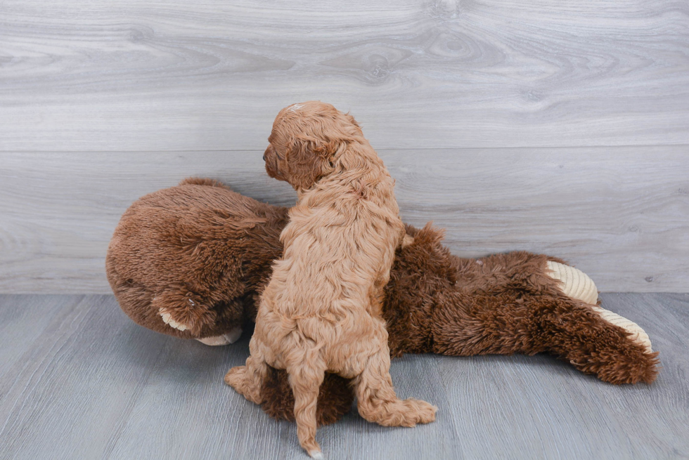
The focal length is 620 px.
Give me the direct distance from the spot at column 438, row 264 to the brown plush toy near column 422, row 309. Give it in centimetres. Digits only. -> 4.9
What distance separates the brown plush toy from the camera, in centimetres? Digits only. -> 62.8
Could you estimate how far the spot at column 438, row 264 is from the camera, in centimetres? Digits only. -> 63.9
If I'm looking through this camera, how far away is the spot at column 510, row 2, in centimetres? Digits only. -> 63.0
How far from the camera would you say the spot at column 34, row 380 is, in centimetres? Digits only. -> 59.9
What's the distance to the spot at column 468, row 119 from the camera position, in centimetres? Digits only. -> 66.3
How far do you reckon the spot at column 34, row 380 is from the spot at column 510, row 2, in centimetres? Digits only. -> 60.0
